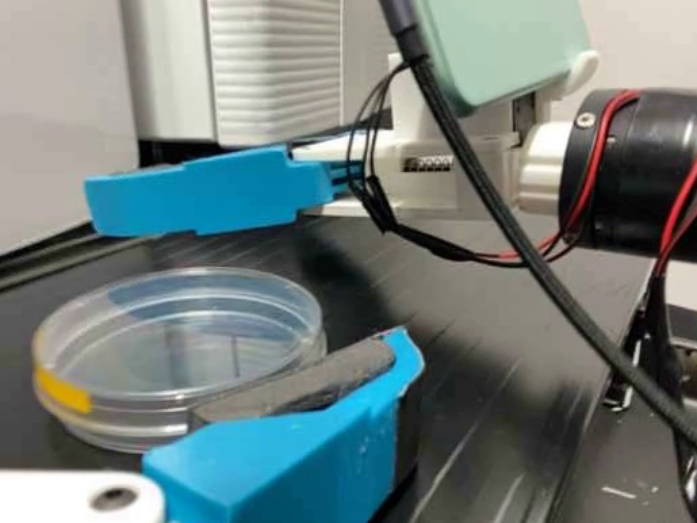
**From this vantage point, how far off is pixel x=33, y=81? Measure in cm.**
31.1cm

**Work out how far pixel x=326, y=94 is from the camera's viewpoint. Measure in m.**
0.474m

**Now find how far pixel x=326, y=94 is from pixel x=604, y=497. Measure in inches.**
13.1in

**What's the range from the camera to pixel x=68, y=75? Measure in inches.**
13.0in

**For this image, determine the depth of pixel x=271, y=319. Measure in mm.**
218mm

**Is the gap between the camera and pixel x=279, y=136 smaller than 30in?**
Yes

